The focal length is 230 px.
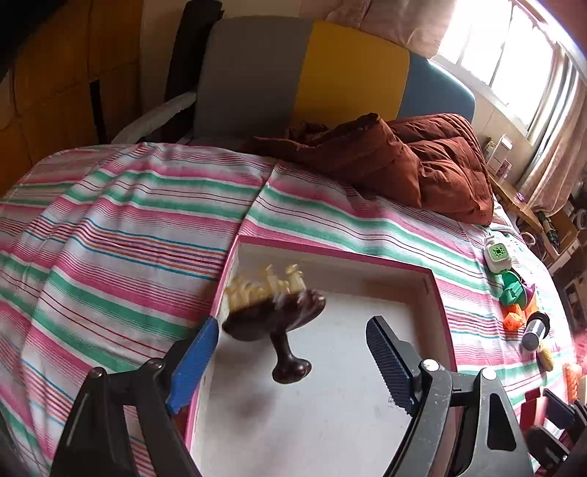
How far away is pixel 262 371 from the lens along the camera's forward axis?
144 millimetres

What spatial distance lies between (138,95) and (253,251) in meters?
1.327

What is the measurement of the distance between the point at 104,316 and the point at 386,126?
1.288ft

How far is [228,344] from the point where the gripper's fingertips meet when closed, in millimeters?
59

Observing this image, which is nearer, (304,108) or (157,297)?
(157,297)

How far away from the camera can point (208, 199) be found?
248mm

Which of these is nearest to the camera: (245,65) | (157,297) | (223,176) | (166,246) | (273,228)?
(157,297)

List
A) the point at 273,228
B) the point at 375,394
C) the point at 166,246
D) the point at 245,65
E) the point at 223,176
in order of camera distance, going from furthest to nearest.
1. the point at 245,65
2. the point at 223,176
3. the point at 273,228
4. the point at 166,246
5. the point at 375,394

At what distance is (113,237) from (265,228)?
17.5cm

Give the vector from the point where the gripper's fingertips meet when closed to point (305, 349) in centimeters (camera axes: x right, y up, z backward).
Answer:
(1.1, -3.5, -2.9)

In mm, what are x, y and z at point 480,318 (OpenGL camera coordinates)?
(254, -84, -214)

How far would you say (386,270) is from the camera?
197mm

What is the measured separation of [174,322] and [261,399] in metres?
0.090

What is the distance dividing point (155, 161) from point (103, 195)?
98mm

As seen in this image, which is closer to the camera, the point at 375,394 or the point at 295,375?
the point at 295,375

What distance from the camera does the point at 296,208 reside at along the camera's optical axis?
0.853ft

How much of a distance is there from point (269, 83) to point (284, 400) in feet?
2.861

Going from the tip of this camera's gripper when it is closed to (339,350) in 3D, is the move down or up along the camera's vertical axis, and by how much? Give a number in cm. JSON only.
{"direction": "down", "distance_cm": 3.9}

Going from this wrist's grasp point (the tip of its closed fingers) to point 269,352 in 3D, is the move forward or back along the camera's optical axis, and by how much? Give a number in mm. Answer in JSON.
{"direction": "forward", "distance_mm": 23}

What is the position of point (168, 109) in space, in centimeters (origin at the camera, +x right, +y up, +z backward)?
(-39.2, 46.9, -52.7)

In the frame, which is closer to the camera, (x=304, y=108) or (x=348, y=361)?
(x=348, y=361)

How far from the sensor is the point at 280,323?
0.398 ft

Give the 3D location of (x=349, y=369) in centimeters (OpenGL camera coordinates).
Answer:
(4.4, -8.7, -15.3)

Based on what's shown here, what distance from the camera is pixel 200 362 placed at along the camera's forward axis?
8.6cm

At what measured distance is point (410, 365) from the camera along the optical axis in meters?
0.069

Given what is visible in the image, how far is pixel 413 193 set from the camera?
0.969 ft

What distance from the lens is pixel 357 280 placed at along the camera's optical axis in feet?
0.665
